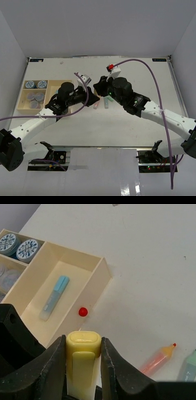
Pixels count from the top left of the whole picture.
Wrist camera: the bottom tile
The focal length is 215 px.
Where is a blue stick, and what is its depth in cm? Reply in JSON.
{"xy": [54, 297], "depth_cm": 50.3}
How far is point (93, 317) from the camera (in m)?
0.466
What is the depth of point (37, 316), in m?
0.513
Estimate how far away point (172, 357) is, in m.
0.381
